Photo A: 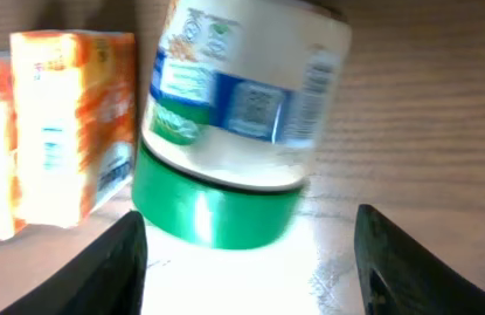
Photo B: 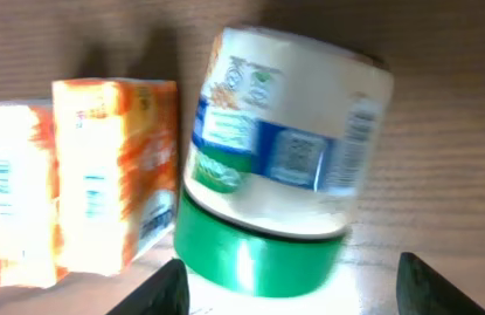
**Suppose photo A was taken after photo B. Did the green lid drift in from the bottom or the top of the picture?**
the bottom

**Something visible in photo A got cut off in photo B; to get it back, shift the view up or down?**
down

